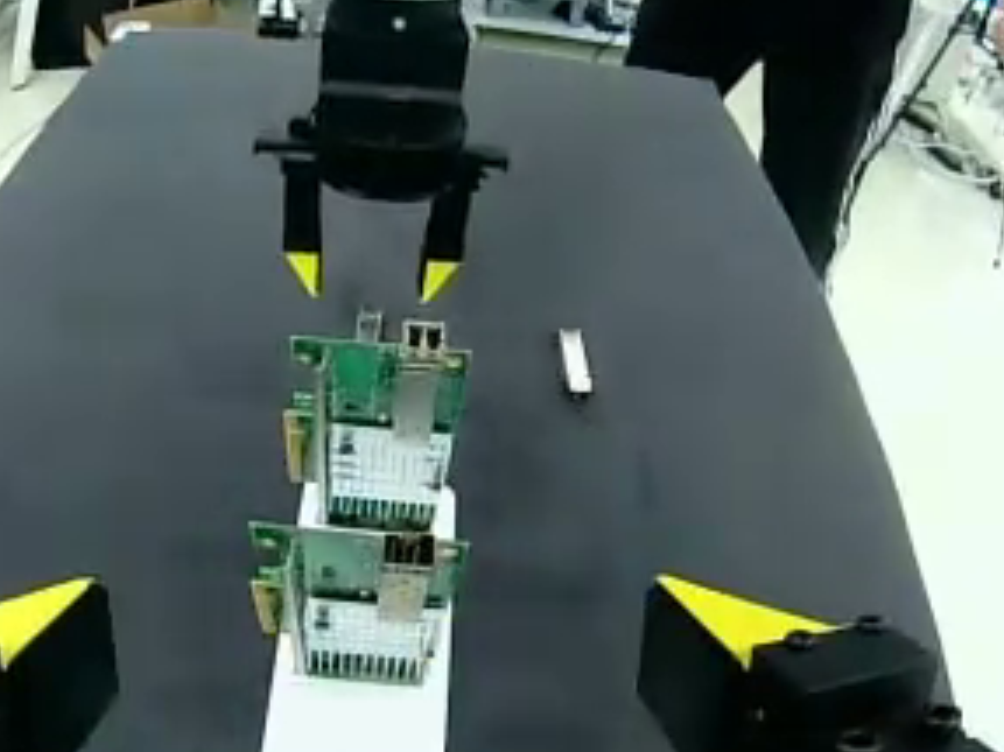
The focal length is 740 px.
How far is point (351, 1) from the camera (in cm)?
30.3
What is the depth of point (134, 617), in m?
0.326
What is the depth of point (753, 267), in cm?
52.8
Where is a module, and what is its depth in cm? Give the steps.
Position in the image: (369, 428)
Endpoints: (289, 412), (456, 427)
Span in the image = √((456 − 289)² + (427 − 412)²) = 168 px
True span ≈ 6.5 cm
Distance from the camera = focal length × true span / span in the image = 740 × 6.5 / 168 = 28.6 cm
